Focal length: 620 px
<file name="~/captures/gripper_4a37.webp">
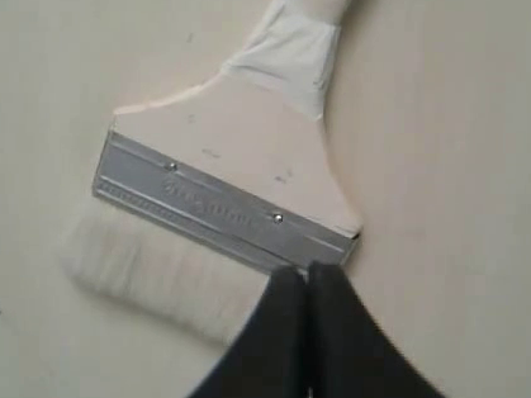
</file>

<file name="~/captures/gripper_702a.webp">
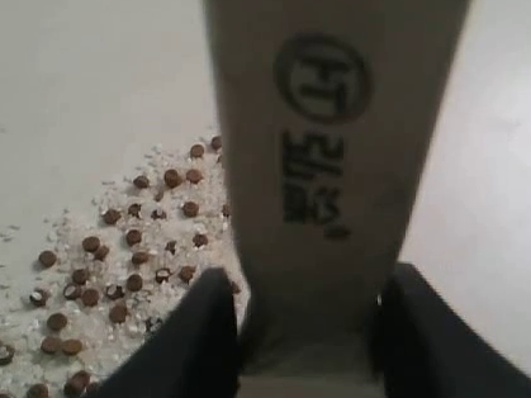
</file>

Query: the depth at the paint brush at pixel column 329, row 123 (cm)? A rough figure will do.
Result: Approx. 7 cm.
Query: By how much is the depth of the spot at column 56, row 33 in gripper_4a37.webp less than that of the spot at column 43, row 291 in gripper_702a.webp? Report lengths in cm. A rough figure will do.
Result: 8 cm.
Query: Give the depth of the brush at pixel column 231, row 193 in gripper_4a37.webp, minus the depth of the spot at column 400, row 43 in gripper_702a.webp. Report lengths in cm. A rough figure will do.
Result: 15 cm.
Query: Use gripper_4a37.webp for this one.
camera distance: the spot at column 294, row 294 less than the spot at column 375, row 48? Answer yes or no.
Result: Yes.
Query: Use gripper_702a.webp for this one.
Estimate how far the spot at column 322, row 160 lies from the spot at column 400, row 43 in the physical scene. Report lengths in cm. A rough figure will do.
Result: Approx. 2 cm.
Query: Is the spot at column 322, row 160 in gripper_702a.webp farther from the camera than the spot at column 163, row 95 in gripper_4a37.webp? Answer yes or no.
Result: No.
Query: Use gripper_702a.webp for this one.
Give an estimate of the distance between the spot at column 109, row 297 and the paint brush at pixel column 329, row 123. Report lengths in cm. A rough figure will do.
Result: Approx. 24 cm.
